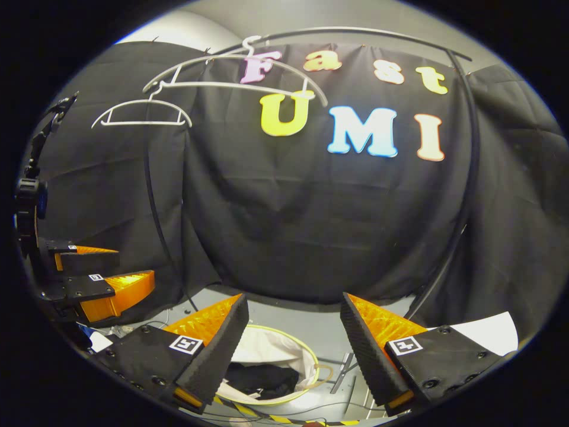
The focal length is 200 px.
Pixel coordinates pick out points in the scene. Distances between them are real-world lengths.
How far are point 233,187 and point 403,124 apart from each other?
983 mm

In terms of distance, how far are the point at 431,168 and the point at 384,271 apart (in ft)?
2.358

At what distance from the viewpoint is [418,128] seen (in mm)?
701

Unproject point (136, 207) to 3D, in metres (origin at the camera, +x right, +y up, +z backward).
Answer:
(-0.793, 0.043, -0.791)

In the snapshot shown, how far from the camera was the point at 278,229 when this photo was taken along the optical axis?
3.400ft

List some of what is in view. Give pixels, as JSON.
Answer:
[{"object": "black rail", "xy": [475, 148]}]

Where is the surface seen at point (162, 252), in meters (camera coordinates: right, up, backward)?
(-0.765, -0.269, -0.983)

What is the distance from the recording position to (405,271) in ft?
3.091

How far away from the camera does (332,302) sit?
1105 mm

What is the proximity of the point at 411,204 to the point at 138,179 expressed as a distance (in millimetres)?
1429

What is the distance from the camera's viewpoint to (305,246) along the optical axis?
3.349ft

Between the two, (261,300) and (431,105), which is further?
(261,300)

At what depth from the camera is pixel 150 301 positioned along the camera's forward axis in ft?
2.989

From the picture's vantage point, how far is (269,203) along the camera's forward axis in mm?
1006

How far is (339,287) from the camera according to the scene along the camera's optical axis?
1.051 m

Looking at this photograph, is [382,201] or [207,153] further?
[207,153]

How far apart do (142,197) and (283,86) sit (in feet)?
3.392
